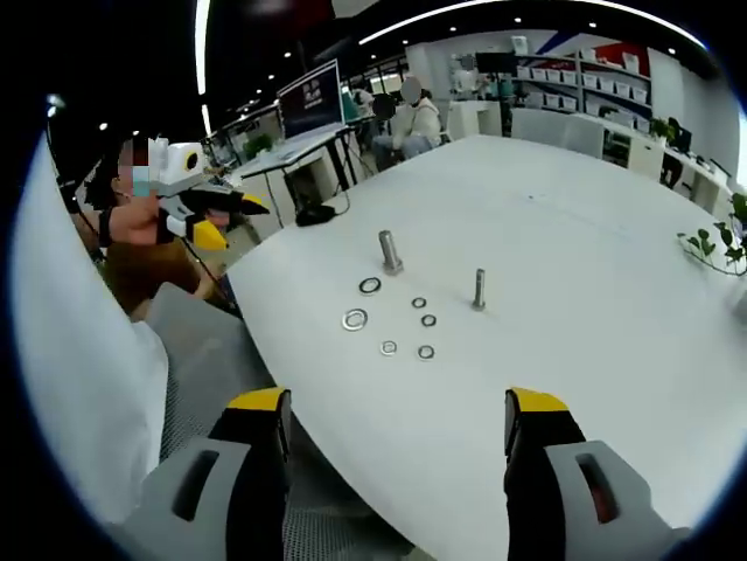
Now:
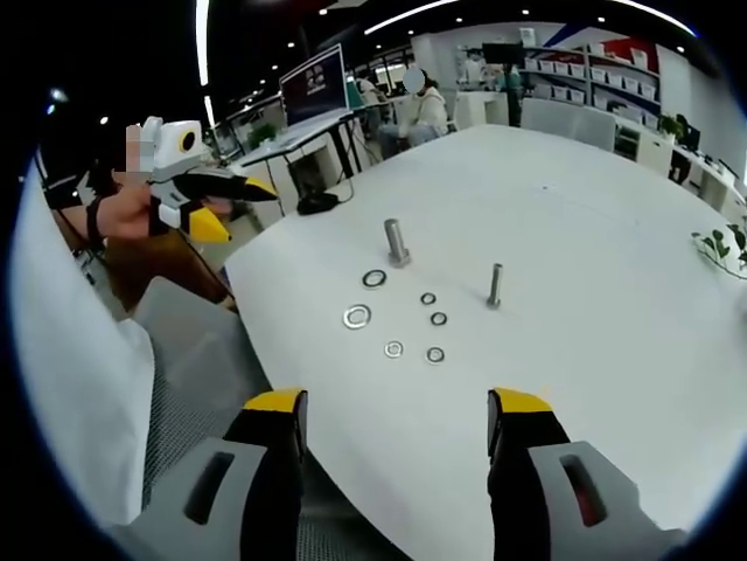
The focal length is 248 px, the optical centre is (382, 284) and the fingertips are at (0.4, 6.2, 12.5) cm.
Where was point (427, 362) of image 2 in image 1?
[419, 359]
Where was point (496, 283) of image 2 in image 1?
[480, 287]
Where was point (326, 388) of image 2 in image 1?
[325, 386]
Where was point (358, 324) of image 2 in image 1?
[356, 326]
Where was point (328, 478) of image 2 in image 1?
[340, 477]
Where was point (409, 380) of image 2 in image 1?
[402, 377]
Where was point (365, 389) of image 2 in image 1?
[362, 386]
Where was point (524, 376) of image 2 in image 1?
[520, 375]
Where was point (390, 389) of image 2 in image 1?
[385, 385]
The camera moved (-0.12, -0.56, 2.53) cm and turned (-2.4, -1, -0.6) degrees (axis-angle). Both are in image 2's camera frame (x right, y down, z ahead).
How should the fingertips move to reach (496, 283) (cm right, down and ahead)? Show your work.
Same point in image 1: (480, 287)
Lens distortion: too large to triangulate
Depth ~ 23.3 cm
Right of the camera ~ 11.5 cm
Down from the camera ~ -0.1 cm
From the fingertips = (right, down, depth) - fingertips = (11.5, -0.1, 23.3) - (0.4, 6.2, 12.5) = (11.1, -6.3, 10.8) cm
Between the fingers? no
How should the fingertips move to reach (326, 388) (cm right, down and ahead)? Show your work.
Same point in image 1: (325, 386)
Lens distortion: small
With the camera's turn undone = (325, 386) rotated by (2.4, 1, 0.6) degrees = (329, 373)
Disparity in y = 373 - 388 = -15 px
Pixels from centre = 373 - 284 = 89 px
Depth = (focal length * move down - pixels from centre * move ahead) / disparity = (248 * (-0.56) - 89 * 2.53) / (-15) = (-138.88 - 225.17) / (-15) = -364.05 / (-15) = 24.3 cm
Right of the camera ~ -6.0 cm
Down from the camera ~ 11.1 cm
From the fingertips = (right, down, depth) - fingertips = (-6.0, 11.1, 24.3) - (0.4, 6.2, 12.5) = (-6.4, 4.9, 11.8) cm
Between the fingers? no
